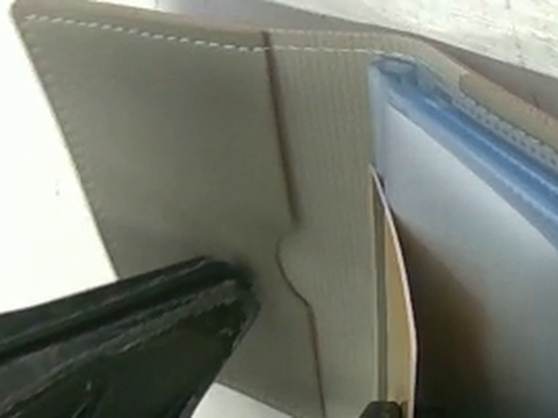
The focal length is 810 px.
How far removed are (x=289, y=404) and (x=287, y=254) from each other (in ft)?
0.186

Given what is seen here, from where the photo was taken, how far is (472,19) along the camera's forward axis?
0.416 ft

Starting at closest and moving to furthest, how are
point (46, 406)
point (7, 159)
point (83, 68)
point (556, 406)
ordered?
point (556, 406), point (46, 406), point (83, 68), point (7, 159)

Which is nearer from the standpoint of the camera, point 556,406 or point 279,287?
point 556,406

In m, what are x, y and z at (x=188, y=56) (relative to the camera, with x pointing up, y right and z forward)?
(0.028, -0.016, 0.163)

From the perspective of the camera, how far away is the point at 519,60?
0.123 m

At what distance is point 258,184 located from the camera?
0.174 metres

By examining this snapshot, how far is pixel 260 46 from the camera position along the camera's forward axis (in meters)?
0.154

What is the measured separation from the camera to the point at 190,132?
17.5cm

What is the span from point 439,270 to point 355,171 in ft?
0.102

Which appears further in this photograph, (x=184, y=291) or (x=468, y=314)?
(x=184, y=291)

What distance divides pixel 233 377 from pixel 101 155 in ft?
0.250

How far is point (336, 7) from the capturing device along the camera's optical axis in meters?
0.149

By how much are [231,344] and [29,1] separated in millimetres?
81

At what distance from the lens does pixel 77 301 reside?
171 mm

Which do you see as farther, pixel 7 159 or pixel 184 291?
pixel 7 159

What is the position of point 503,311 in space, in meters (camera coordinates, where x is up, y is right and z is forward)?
(-0.015, 0.034, 0.118)

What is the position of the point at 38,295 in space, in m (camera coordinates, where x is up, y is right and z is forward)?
(-0.037, -0.097, 0.352)

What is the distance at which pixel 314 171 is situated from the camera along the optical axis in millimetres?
164

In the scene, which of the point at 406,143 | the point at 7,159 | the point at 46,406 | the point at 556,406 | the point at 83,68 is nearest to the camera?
the point at 556,406

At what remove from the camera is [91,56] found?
6.87 inches

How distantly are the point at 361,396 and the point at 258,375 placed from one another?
3.8cm

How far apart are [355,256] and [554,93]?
0.063 meters
